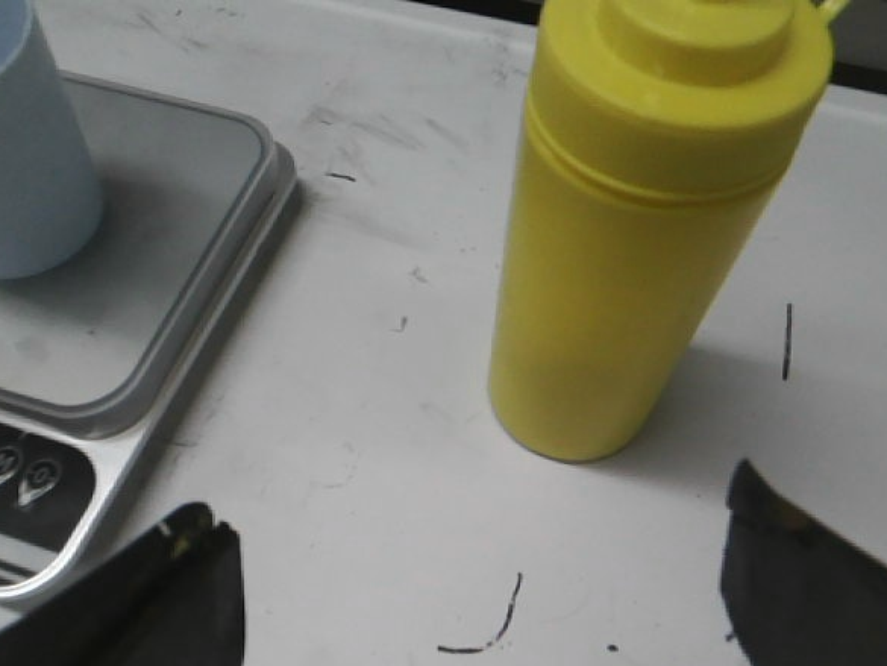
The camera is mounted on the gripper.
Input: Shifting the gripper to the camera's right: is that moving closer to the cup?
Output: No
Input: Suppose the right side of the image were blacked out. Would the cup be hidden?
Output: No
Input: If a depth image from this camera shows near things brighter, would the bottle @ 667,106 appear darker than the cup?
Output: No
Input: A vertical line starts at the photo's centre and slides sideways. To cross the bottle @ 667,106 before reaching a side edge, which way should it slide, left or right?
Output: Right
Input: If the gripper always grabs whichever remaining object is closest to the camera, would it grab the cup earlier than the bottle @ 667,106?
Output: No
